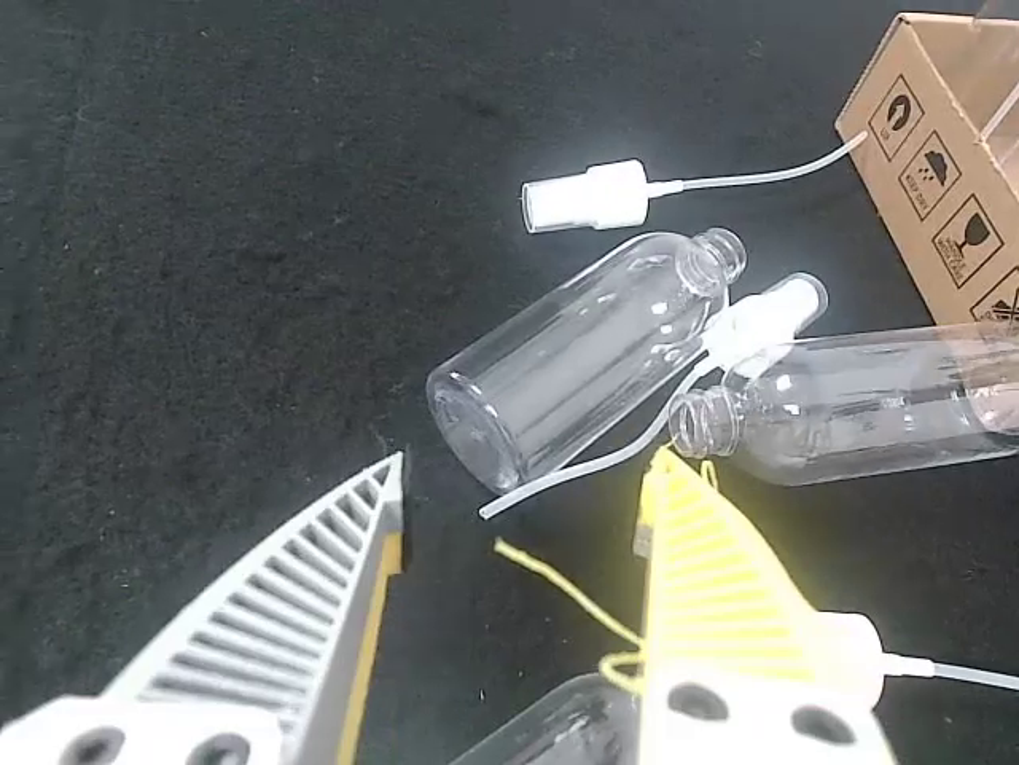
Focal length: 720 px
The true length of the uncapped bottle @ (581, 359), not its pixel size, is 111 mm.
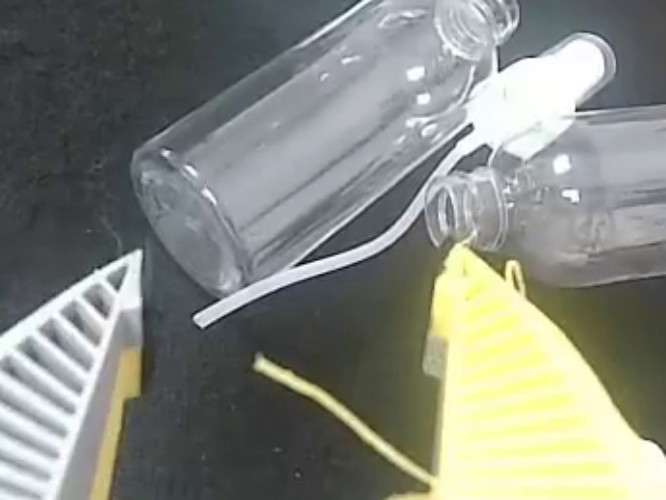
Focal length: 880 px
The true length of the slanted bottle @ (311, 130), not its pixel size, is 111 mm.
